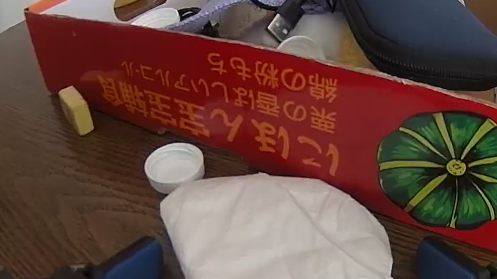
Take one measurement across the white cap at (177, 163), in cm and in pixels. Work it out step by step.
Physical size ≈ 3.1 cm
Opposite edges: (147, 178), (202, 152)
Size in pixels = √((202 − 147)² + (178 − 152)²) = 61 px
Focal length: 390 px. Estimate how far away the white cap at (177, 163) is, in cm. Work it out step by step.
Distance from the camera = focal length × physical size / size in pixels = 390 × 3.1 / 61 = 19.8 cm
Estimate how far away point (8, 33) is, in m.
0.404
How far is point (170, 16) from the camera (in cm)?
27.0
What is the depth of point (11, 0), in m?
1.135
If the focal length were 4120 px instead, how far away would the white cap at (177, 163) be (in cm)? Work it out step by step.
Distance from the camera = focal length × physical size / size in pixels = 4120 × 3.1 / 61 = 209.4 cm
